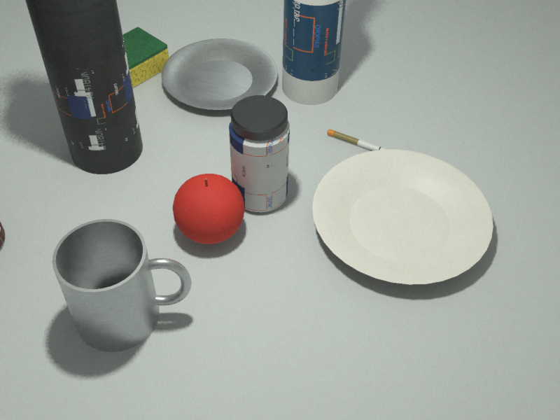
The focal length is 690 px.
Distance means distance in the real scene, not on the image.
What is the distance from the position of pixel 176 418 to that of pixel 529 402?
1.072ft

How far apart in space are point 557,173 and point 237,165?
0.398 metres

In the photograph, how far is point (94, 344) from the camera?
0.659 meters

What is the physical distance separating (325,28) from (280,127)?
7.69 inches

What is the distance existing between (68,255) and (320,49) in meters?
0.405

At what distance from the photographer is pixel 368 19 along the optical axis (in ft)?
3.460

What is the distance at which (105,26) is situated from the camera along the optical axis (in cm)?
69.3

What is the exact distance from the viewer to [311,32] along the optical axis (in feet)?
2.730

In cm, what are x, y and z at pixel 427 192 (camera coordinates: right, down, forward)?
(17.3, -2.1, 80.6)

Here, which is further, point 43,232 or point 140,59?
point 140,59

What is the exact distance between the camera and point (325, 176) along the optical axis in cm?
79.6

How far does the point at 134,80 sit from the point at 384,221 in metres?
0.397

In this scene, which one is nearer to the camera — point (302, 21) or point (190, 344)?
point (190, 344)

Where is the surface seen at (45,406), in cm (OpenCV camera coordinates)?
(-21.4, 18.0, 62.7)

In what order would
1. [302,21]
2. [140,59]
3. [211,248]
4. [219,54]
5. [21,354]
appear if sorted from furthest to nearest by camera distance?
[219,54]
[140,59]
[302,21]
[211,248]
[21,354]

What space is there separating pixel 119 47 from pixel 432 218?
0.393 m

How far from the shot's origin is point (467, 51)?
1.003 metres

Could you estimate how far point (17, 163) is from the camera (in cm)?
83.5

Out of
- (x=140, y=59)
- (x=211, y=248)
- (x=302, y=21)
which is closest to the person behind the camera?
(x=211, y=248)

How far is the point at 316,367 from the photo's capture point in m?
0.658

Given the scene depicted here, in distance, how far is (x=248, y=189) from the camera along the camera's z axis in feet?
2.478

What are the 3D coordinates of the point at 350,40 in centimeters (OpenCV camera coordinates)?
(10.4, -25.1, 101.6)

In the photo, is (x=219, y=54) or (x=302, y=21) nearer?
(x=302, y=21)
